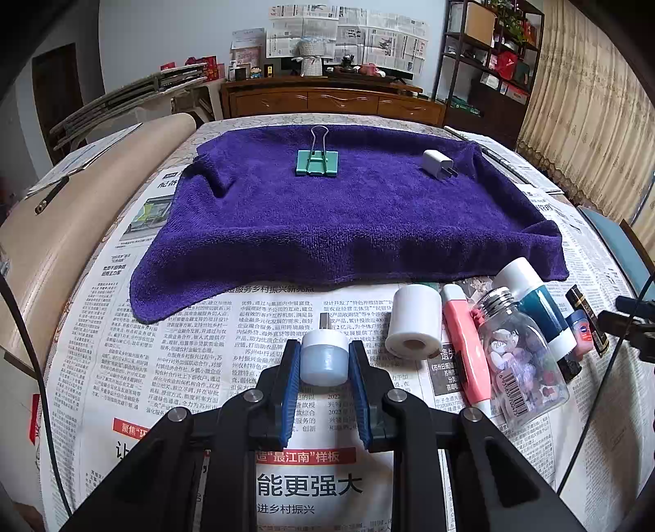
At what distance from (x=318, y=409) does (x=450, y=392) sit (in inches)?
2.82

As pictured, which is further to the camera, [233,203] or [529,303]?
[233,203]

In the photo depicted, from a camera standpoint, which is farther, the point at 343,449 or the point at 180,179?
the point at 180,179

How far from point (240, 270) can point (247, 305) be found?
0.83 inches

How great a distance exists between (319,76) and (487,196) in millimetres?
1884

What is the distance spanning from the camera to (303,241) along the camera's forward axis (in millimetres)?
132

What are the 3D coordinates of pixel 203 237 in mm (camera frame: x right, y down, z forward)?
(-68, -27, 129)

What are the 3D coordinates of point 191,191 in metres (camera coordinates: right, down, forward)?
(-0.101, -0.071, 0.163)

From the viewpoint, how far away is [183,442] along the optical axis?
0.166 ft

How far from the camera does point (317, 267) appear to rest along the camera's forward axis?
0.462ft

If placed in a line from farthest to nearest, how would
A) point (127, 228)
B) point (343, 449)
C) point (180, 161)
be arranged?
point (180, 161) → point (127, 228) → point (343, 449)

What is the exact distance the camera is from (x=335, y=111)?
1.642 m

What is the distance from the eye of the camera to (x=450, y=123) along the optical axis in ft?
5.666

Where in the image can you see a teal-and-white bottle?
(540, 307)

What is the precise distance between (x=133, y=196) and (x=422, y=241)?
0.323 meters

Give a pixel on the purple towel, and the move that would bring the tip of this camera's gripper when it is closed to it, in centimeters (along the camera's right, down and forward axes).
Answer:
(348, 217), offset (2.0, -8.8, 6.4)

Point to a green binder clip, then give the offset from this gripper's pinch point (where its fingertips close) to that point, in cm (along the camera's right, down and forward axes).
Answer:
(317, 162), offset (-0.5, -15.8, 10.2)

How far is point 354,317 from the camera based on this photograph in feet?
0.471

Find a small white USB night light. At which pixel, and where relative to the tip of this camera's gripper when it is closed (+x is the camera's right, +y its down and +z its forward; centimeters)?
[324,358], offset (0.0, -0.3, -2.7)

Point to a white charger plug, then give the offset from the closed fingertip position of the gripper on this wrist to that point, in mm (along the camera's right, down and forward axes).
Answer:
(438, 164), offset (130, -171, 109)

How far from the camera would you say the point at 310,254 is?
0.445ft

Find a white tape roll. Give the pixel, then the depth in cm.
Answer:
[414, 323], 11.3 cm

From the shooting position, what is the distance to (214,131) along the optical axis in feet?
1.203
